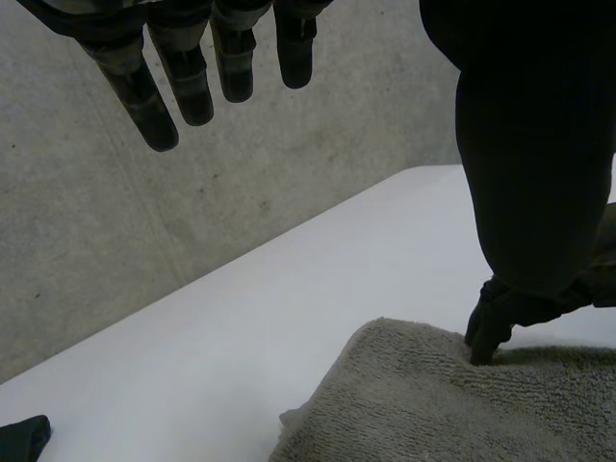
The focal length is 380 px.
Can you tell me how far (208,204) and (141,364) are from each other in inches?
13.07

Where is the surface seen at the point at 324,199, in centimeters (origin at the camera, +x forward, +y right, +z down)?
(88.0, 3.7, -8.0)

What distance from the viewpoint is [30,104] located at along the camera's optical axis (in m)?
0.557

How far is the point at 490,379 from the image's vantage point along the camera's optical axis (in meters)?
0.289

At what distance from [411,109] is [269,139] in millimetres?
443

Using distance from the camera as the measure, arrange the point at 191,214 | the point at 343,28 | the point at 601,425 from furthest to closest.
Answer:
1. the point at 343,28
2. the point at 191,214
3. the point at 601,425

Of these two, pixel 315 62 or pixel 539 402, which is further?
pixel 315 62

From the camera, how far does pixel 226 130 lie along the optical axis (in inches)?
28.74

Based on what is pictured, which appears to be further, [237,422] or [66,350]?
[66,350]

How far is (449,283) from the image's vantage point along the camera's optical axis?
0.432m

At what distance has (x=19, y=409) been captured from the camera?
1.565ft

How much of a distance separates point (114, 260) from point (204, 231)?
0.541 feet

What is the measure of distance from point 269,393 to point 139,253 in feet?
1.385

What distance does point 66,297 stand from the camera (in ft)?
2.002

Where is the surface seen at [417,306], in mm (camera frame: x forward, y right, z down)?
(410, 118, 79)

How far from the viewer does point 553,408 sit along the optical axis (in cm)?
25.6

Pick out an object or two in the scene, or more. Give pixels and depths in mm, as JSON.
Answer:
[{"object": "towel", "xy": [452, 414], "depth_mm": 271}]

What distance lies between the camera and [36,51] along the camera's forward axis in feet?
1.819
